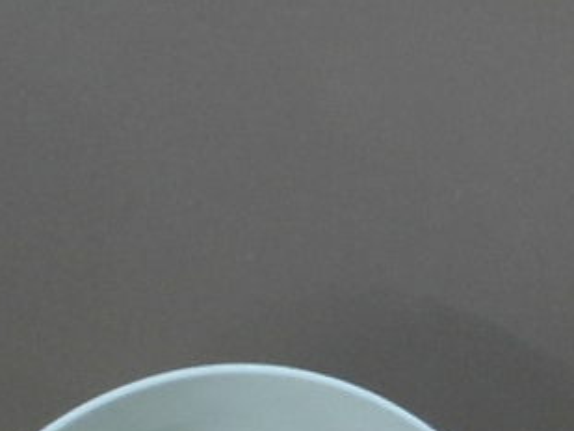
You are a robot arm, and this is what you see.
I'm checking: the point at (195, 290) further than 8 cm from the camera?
Yes.
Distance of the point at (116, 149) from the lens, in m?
0.201 m.
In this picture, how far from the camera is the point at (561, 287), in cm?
22.3 cm.
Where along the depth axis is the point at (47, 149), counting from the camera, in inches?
7.7 in.
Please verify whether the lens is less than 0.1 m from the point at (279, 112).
No.
